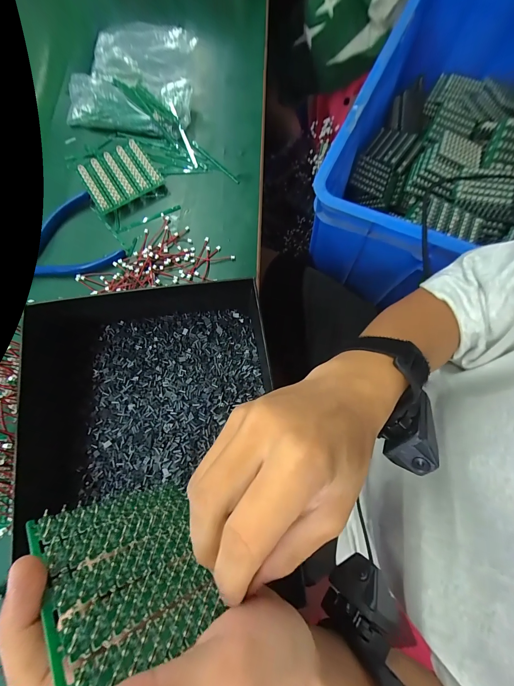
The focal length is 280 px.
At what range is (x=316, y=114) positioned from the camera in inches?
40.84

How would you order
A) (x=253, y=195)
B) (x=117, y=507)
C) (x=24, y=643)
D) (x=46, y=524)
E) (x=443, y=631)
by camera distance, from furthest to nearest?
(x=253, y=195) > (x=443, y=631) > (x=117, y=507) > (x=46, y=524) > (x=24, y=643)

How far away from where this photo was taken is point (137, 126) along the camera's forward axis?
1.249 ft

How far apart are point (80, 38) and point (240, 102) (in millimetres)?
348

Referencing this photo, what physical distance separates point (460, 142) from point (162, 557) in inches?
33.50

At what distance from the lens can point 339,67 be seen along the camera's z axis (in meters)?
0.84

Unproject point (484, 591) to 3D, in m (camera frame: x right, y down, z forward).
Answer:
(0.166, 0.182, 0.206)

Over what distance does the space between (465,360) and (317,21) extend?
1.05 meters

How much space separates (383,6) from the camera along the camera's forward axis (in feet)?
2.48

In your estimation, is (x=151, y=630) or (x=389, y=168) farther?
(x=389, y=168)

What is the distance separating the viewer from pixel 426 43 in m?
0.58

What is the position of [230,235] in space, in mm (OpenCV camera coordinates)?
(-32, -131, 343)

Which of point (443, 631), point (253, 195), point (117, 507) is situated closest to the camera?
point (117, 507)

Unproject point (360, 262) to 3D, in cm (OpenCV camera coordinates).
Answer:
(18.9, -14.7, 51.4)

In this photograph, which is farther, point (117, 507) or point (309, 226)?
point (309, 226)

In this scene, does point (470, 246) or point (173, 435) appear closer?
point (173, 435)

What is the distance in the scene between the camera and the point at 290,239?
699 mm

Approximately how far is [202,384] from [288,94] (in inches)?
43.42

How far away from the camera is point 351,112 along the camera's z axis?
1.415 ft

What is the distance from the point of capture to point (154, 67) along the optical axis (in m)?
0.39

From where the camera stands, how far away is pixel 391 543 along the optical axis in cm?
27.8

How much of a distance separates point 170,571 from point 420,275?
1.547 ft

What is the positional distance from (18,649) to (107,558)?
38 millimetres
